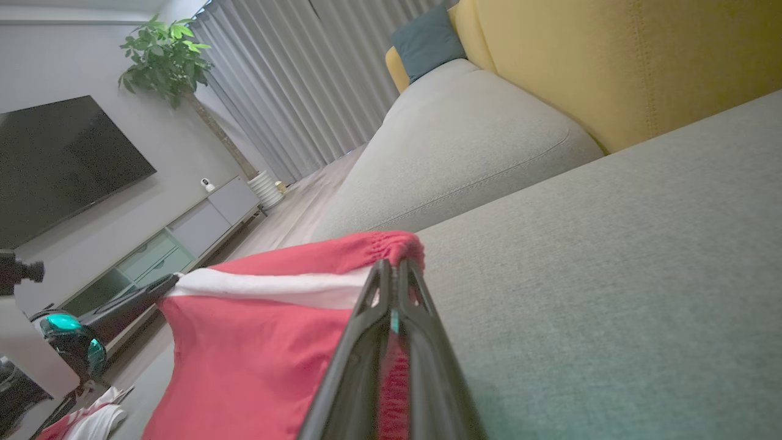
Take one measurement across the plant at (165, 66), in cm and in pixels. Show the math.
Actual size ≈ 69.3 cm
Edges: (163, 99), (168, 24)
Apparent size = √((168 - 163)² + (99 - 24)²) = 75 px
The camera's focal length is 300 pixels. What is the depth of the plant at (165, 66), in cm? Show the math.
Depth = focal length · actual size / apparent size = 300 · 69.3 / 75 = 277.2 cm
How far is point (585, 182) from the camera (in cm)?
25.3
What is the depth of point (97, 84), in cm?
232.4
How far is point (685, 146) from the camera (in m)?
0.22
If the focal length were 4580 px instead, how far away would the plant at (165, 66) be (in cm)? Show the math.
Depth = focal length · actual size / apparent size = 4580 · 69.3 / 75 = 4231.9 cm
